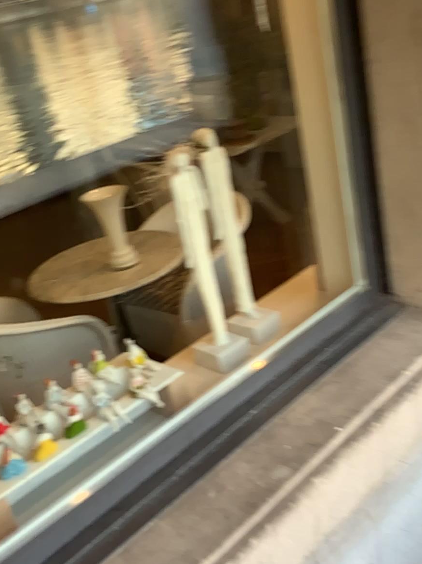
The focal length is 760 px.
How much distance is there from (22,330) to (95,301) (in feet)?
1.19

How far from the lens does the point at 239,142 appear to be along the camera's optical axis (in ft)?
14.5

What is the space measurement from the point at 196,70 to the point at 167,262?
5.94ft

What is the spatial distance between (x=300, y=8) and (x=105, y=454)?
1.10 metres

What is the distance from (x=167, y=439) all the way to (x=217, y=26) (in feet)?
10.8

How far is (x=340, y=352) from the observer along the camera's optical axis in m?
1.71

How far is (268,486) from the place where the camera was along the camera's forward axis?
1356mm

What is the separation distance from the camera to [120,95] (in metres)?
4.54

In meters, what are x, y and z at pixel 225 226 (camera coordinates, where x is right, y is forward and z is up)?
(0.03, 1.85, 0.14)

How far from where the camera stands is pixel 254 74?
14.3ft

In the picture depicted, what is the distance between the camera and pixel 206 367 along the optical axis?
187 centimetres

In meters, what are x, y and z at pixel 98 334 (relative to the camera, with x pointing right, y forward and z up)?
(-0.42, 2.87, -0.20)

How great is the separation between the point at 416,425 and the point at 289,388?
273 mm

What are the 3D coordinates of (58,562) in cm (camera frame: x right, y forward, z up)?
(-25, 126, -46)

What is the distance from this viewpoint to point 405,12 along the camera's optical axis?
1.52 m

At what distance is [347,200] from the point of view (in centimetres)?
182

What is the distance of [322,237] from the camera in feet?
6.52
